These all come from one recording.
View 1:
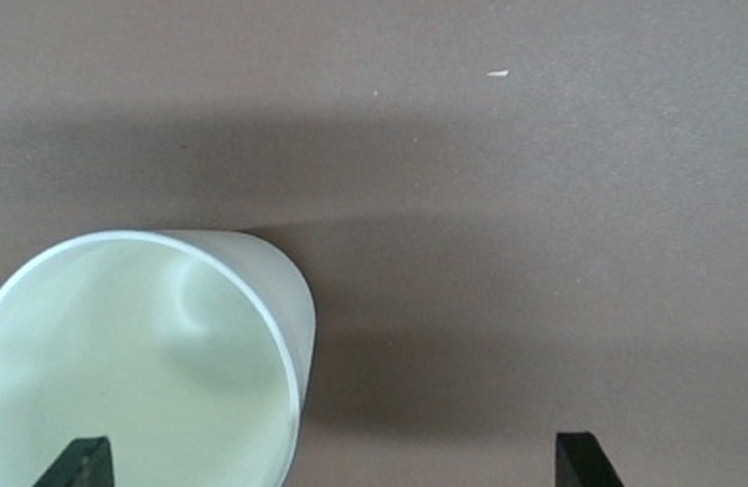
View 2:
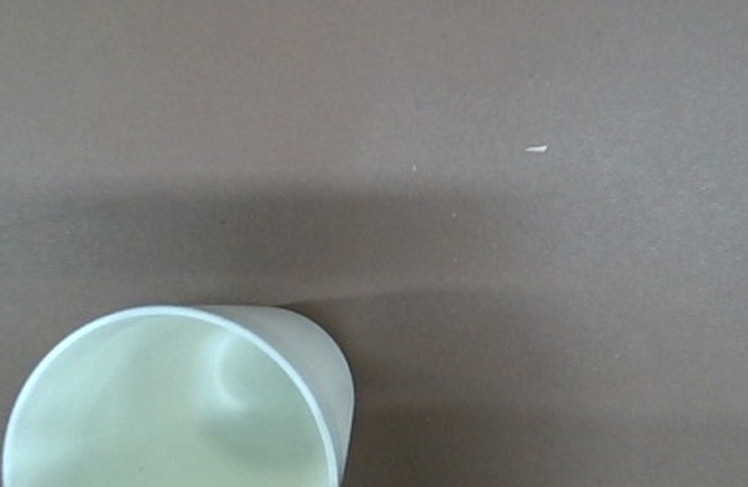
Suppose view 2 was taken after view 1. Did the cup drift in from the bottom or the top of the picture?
The top
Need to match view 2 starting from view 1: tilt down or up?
Up
